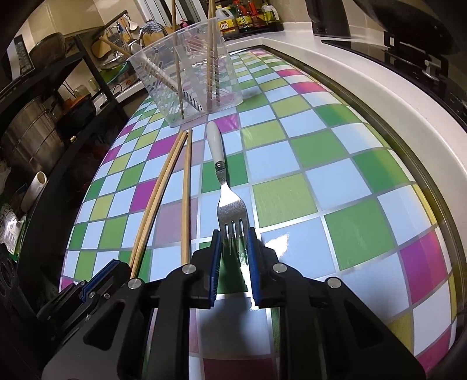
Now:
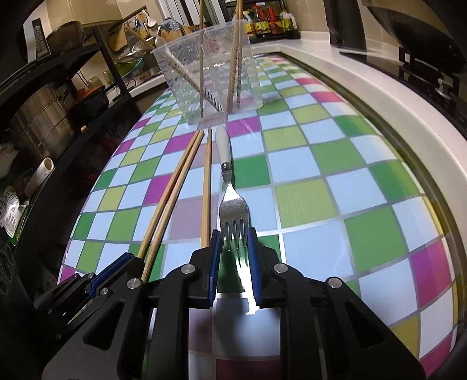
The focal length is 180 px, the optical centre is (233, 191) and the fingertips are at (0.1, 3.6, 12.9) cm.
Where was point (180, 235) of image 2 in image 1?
[163, 239]
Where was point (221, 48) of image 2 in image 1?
[204, 45]
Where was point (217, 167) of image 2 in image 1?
[197, 169]
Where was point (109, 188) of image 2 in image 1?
[98, 197]
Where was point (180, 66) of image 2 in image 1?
[157, 70]
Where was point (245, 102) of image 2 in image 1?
[225, 100]
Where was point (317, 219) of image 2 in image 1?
[297, 216]
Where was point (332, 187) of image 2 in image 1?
[311, 181]
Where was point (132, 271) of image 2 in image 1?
[118, 277]
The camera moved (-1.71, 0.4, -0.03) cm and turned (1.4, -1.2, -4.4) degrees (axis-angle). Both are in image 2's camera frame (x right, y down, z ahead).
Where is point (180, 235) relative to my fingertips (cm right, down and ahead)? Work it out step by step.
Same point in image 1: (163, 239)
Lens distortion: too large to triangulate
Depth by eye ~ 15.8 cm
Right of the camera ~ -4.9 cm
Down from the camera ~ 4.0 cm
Offset = (right, down, depth) - fingertips = (-4.9, 4.0, 15.8) - (0.1, 3.6, 12.9) = (-5.0, 0.4, 2.9) cm
Between the fingers? no
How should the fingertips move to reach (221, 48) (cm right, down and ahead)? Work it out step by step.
Same point in image 1: (204, 45)
Lens distortion: too large to triangulate
Depth by eye ~ 20.5 cm
Right of the camera ~ -1.8 cm
Down from the camera ~ -21.5 cm
Offset = (right, down, depth) - fingertips = (-1.8, -21.5, 20.5) - (0.1, 3.6, 12.9) = (-1.9, -25.1, 7.6) cm
Between the fingers? no
